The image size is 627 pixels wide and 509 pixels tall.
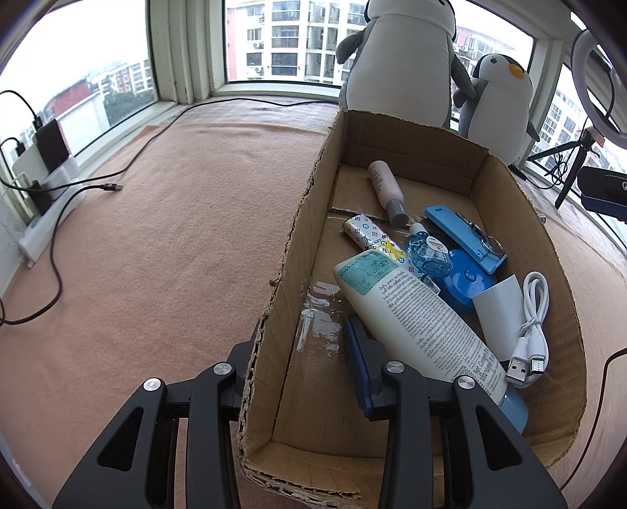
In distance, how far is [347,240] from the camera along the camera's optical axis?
0.17m

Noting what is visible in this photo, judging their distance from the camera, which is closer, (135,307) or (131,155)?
(135,307)

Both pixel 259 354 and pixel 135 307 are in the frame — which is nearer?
pixel 259 354

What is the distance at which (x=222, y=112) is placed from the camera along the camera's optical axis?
1.155 feet

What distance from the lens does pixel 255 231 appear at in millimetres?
176

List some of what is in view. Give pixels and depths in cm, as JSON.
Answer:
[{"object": "pink blanket", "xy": [157, 235], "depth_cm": 16.9}]

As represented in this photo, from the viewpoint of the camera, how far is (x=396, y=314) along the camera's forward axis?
105 millimetres

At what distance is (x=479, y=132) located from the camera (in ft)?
0.91

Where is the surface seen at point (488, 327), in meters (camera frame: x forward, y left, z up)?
(0.111, -0.107, -0.040)

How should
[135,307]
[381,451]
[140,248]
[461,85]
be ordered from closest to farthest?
[381,451]
[135,307]
[140,248]
[461,85]

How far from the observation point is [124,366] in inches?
4.19

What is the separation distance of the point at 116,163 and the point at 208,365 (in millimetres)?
328

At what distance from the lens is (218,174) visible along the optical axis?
22.2 cm

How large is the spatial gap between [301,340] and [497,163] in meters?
0.24

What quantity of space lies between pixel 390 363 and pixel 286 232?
12.3cm

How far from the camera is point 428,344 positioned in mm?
94

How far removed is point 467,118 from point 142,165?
1.622 ft

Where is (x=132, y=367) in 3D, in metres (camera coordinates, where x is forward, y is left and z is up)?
(0.107, 0.108, -0.066)
